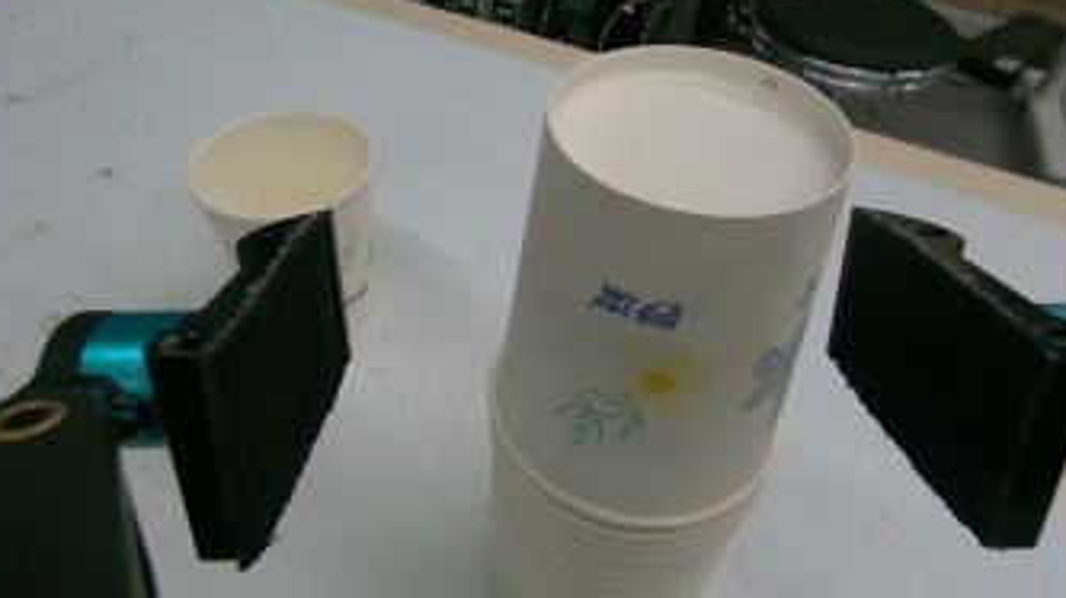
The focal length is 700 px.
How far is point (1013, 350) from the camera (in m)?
0.072
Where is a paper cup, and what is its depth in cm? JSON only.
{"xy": [696, 151], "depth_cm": 12.0}
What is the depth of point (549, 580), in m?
0.188
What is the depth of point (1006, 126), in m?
1.763
